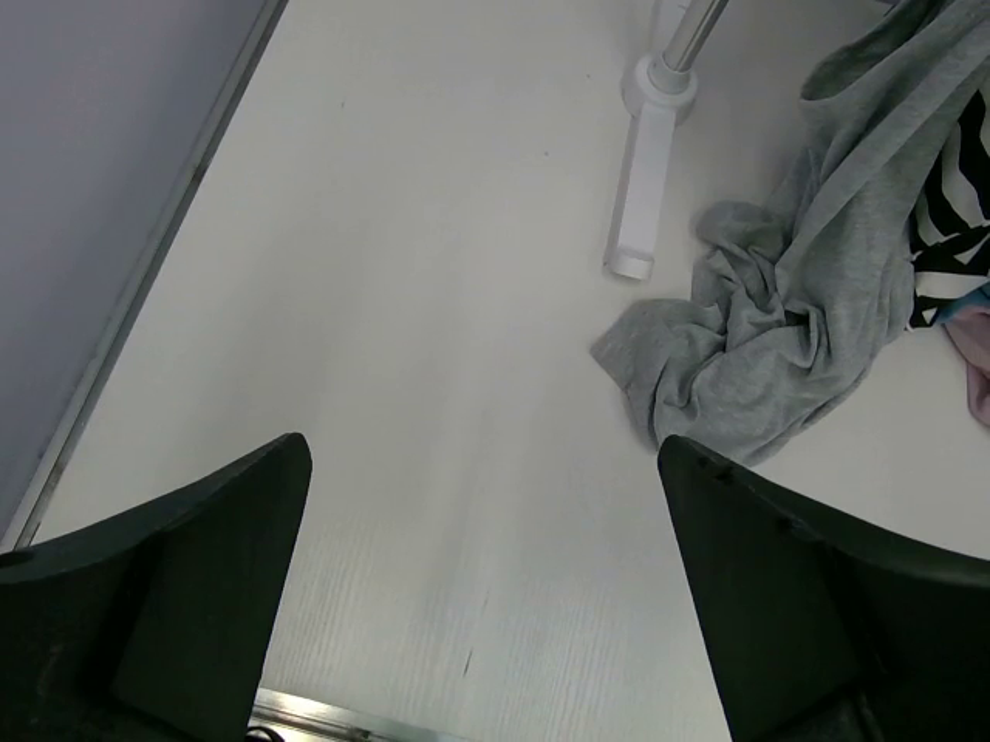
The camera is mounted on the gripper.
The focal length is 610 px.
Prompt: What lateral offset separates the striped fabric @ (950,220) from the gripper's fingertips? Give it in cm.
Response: Compared with the fingertips, the striped fabric @ (950,220) sits off to the side by 31.6 cm to the right.

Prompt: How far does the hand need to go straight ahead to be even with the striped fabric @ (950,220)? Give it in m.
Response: Measured along the approach axis, the fingertips are short of the striped fabric @ (950,220) by 0.272 m.

